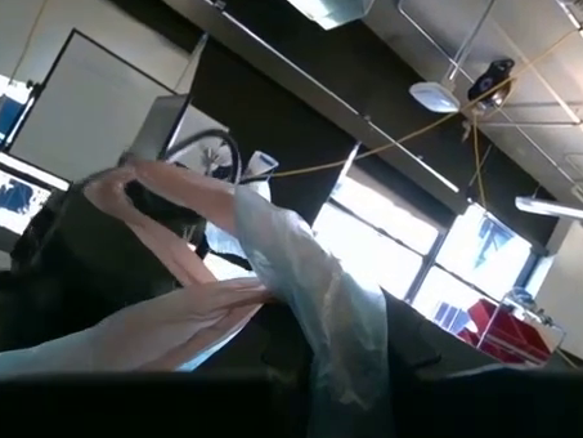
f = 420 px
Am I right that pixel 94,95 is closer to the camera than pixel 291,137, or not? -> yes
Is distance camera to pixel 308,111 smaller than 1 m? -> no
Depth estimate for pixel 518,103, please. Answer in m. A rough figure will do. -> 3.4 m
